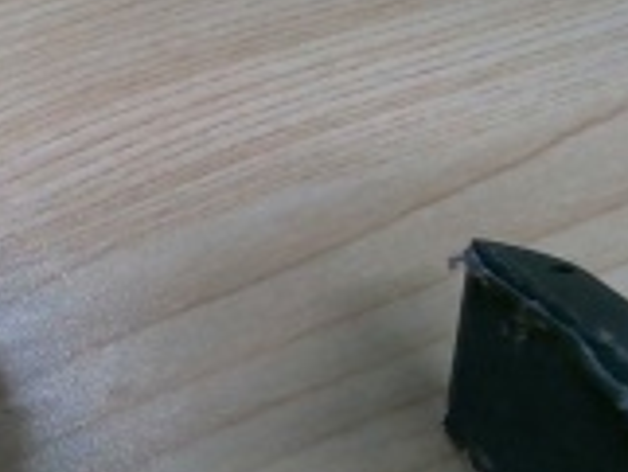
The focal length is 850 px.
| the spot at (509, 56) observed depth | 14.8 cm. |
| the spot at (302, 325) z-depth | 11.6 cm. |
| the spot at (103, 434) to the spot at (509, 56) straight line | 9.1 cm. |
